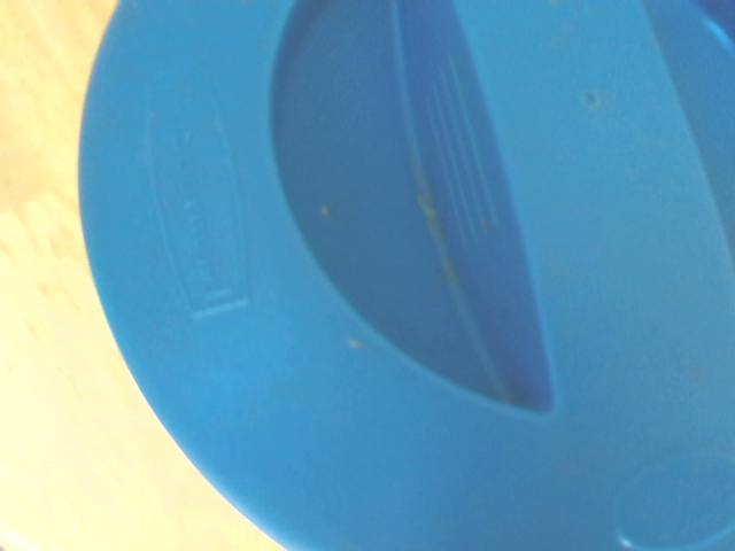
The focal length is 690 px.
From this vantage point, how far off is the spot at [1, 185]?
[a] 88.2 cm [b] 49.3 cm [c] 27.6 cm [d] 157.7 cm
c

